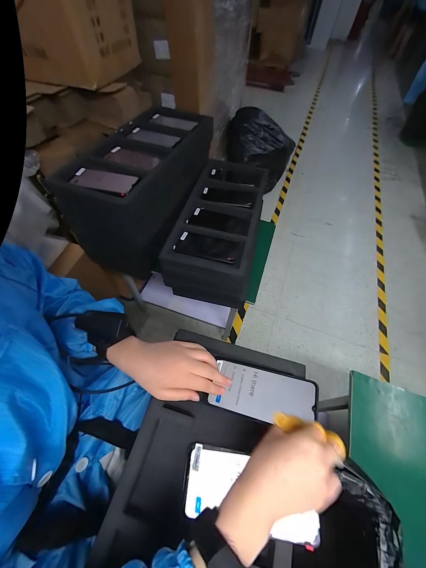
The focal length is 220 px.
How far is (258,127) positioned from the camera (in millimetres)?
1722

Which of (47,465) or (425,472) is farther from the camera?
(425,472)

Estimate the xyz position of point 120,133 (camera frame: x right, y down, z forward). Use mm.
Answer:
(-281, -458, 673)

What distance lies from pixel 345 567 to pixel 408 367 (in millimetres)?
1048

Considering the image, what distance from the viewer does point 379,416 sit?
0.549m

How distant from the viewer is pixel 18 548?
30.4 cm

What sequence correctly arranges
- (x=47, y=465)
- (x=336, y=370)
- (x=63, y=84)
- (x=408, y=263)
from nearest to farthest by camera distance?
(x=47, y=465) < (x=63, y=84) < (x=336, y=370) < (x=408, y=263)

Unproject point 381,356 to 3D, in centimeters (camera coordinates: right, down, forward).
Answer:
(87.5, 37.7, 114.8)

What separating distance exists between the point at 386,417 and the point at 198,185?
830mm

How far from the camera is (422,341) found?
120.6 cm

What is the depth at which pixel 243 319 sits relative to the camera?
120.1cm

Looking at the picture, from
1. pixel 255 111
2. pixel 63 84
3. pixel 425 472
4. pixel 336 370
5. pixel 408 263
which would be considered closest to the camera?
pixel 425 472

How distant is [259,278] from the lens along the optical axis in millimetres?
725

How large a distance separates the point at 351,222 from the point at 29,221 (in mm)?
1885

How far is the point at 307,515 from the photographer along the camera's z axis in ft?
0.852

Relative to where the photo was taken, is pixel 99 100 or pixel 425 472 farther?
pixel 99 100

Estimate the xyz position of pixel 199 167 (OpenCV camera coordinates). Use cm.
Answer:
(-4.5, -39.8, 75.3)

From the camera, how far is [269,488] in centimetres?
21.1

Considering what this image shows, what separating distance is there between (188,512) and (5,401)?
0.247 metres

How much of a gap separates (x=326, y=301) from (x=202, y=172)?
3.334 feet

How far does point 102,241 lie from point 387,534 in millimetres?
859

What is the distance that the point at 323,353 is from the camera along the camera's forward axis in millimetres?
1103

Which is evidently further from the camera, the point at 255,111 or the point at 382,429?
the point at 255,111
